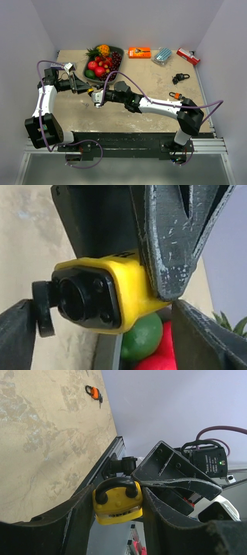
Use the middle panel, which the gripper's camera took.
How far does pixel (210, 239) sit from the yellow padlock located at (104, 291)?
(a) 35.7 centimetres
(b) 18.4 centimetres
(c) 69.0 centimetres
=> c
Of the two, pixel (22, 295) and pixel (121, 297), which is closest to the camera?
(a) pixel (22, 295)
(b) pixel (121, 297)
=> b
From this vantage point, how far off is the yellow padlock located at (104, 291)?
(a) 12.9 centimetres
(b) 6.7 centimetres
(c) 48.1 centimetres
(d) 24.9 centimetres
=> a
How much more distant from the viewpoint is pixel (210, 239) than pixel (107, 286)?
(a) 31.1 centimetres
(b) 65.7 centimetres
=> b
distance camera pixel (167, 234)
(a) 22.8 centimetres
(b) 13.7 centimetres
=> b
